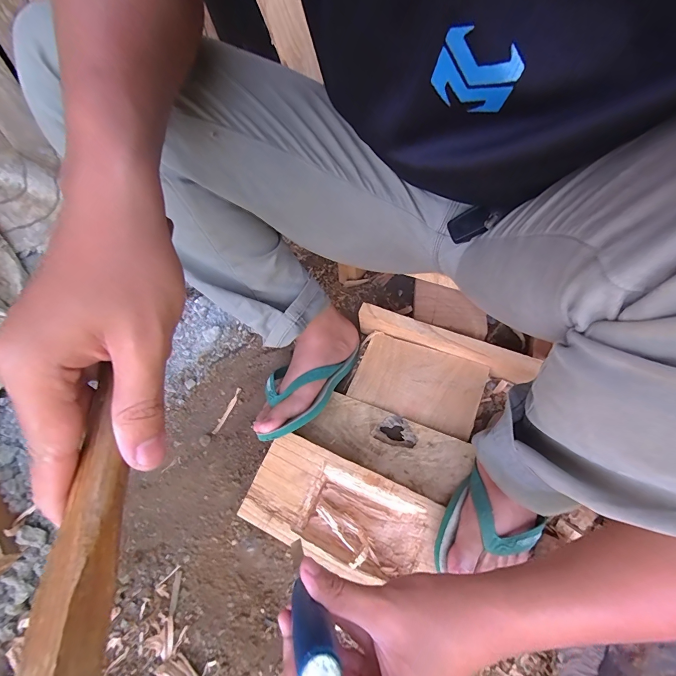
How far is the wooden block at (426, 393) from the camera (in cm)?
53.6
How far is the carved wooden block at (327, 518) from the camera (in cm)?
42.1
